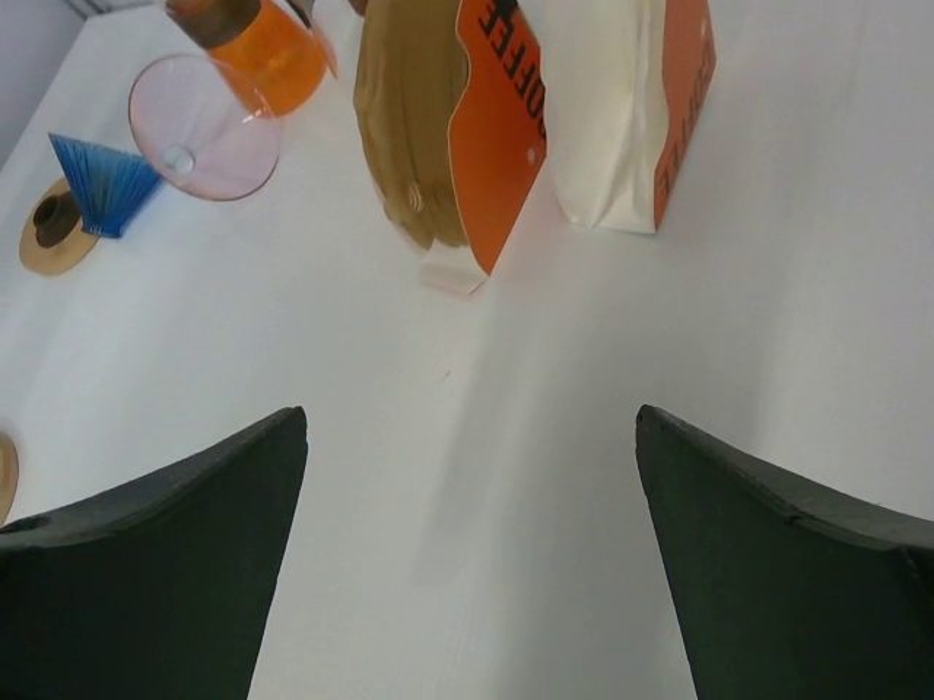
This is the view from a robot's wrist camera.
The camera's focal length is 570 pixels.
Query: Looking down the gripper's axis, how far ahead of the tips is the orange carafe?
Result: around 15.7 inches
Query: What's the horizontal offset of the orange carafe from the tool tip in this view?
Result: left 6.9 inches
